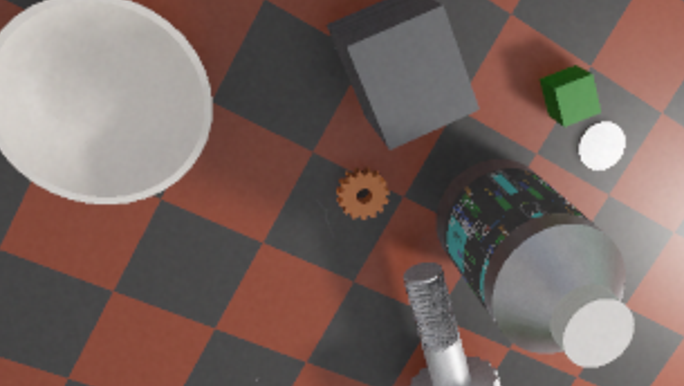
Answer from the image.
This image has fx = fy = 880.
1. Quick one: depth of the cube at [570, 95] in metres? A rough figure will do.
About 0.41 metres
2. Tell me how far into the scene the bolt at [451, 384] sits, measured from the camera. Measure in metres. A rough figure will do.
About 0.43 metres
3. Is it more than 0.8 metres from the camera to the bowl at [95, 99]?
No
